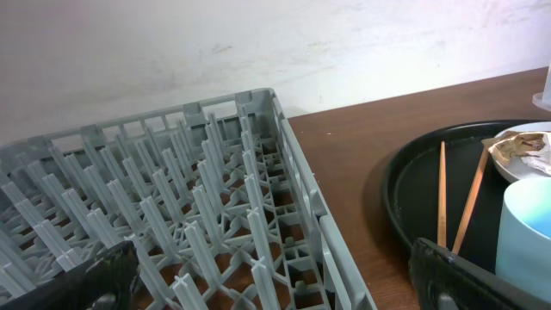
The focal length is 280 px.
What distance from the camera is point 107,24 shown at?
0.51 meters

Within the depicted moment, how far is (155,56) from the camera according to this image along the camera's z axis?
1.776 ft

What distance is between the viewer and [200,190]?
0.28m

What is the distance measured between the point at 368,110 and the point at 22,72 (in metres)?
0.69

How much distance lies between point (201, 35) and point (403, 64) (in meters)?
0.42

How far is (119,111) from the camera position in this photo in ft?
1.92

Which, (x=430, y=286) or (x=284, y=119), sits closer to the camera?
(x=430, y=286)

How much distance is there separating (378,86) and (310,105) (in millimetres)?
155

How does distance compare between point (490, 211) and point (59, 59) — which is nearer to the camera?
point (490, 211)

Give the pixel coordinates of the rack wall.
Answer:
[293,164]

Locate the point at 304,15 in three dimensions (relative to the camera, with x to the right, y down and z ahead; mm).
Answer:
(53, -268, 531)

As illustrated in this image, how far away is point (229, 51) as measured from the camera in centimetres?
55.0

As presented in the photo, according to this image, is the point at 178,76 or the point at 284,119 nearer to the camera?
the point at 284,119

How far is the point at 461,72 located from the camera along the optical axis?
617 millimetres

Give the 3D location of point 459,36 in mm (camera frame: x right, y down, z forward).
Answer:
(382, -248, 578)

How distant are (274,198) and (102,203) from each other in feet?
0.81

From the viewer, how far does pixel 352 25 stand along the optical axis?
1.796 ft

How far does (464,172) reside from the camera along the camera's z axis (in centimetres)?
36.6
